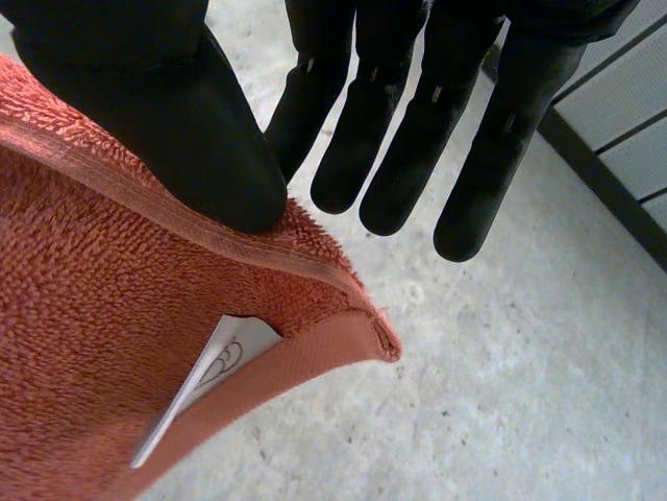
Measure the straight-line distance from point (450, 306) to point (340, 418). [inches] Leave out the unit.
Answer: 12.5
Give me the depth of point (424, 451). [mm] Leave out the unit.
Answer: 600
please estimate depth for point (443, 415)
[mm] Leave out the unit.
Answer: 646
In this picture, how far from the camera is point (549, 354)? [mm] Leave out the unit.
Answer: 861
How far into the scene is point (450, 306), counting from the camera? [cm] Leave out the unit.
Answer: 75.7
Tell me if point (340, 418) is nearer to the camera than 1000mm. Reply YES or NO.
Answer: YES
